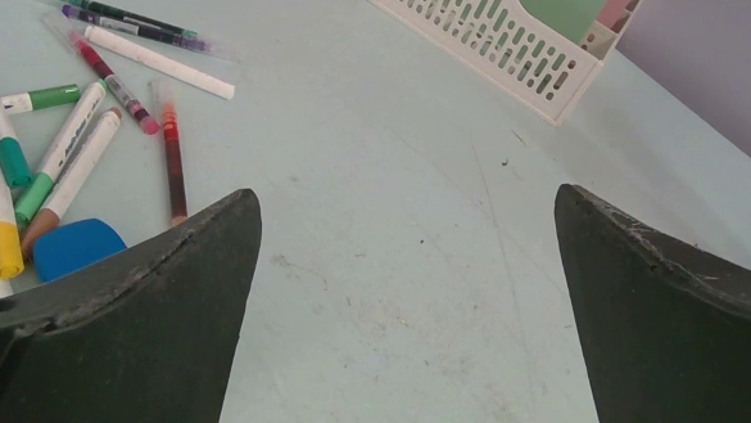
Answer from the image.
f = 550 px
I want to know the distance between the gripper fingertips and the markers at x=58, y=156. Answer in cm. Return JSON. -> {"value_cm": 29.3}
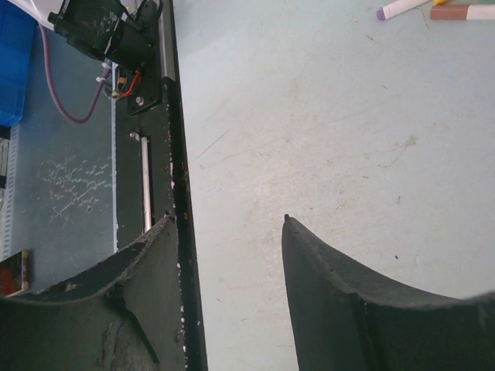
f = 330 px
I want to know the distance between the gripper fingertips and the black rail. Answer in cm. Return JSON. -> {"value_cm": 38.1}
